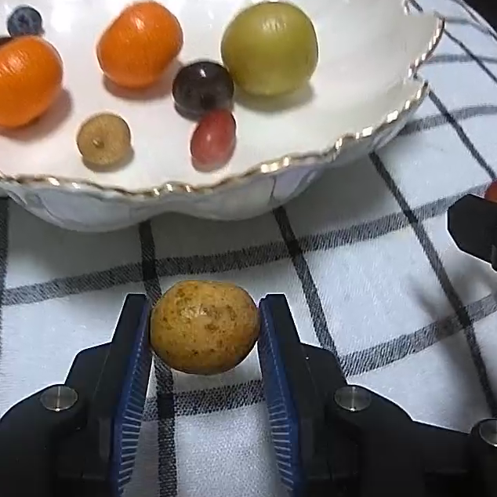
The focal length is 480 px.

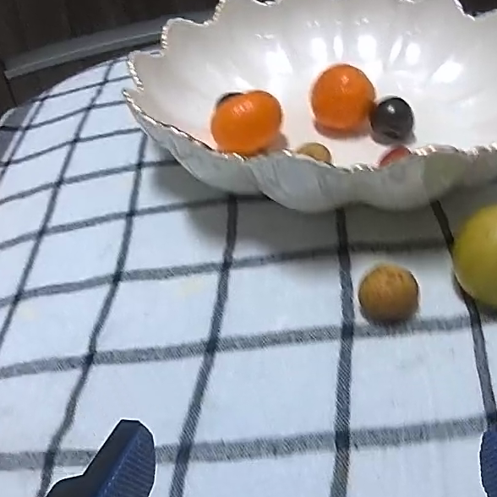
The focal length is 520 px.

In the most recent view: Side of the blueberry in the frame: right.
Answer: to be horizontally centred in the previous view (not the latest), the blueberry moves right.
